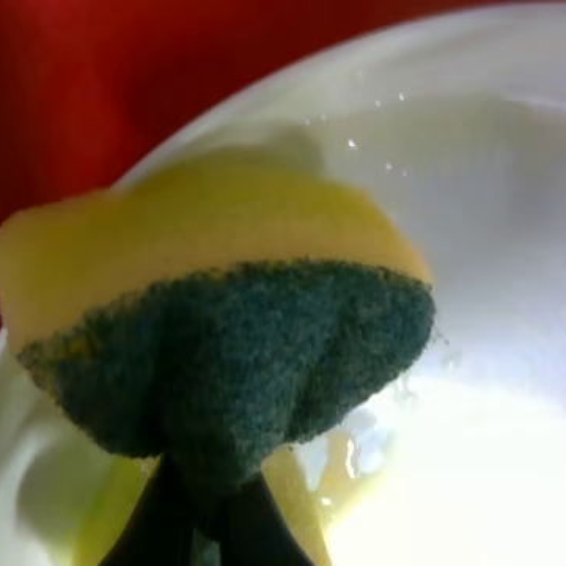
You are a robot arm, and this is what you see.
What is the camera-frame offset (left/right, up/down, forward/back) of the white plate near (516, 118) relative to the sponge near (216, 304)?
5.4 centimeters right / 3.3 centimeters up / 2.1 centimeters forward
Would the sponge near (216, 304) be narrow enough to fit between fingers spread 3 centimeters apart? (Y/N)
N
